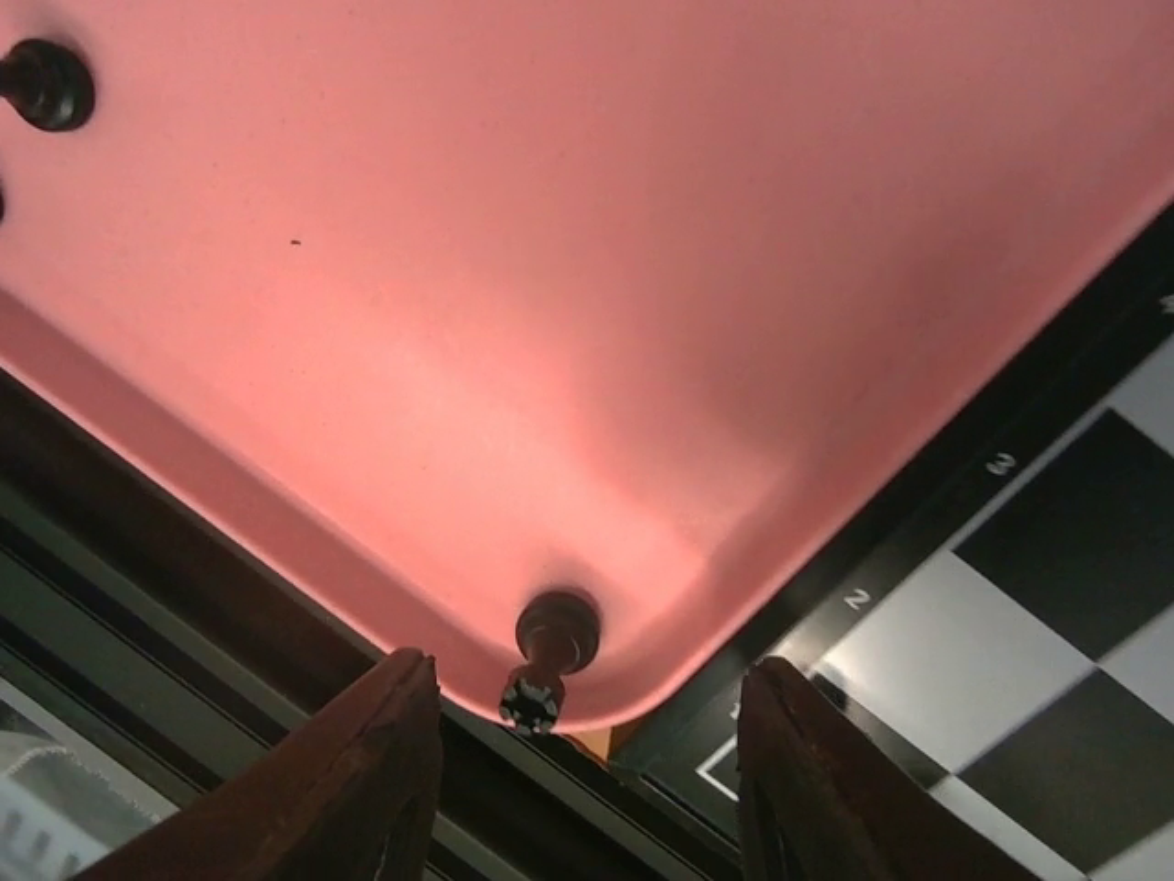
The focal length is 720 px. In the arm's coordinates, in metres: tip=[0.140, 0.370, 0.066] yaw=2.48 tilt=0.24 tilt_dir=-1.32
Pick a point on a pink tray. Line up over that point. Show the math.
Pink tray: at (483, 303)
Going straight down, the gripper lands at: (645, 540)
Error right in the picture ≈ -0.031 m
Error up in the picture ≈ 0.045 m
Picture right, in the arm's axes = (cos(yaw), sin(yaw)) = (cos(2.48), sin(2.48)) = (-0.789, 0.614)
Picture up, in the arm's axes = (-sin(yaw), cos(yaw)) = (-0.614, -0.789)
Move = error right × picture right + error up × picture up = -0.031 × (-0.789, 0.614) + 0.045 × (-0.614, -0.789) = (-0.003, -0.055) m
New position = tip + move = (0.140, 0.370) + (-0.003, -0.055) = (0.137, 0.315) m
Length of the move = √((-0.003)² + (-0.055)²) = 0.055 m
Already lined up (within 0.02 m)? 0.055 ≥ 0.02, so no
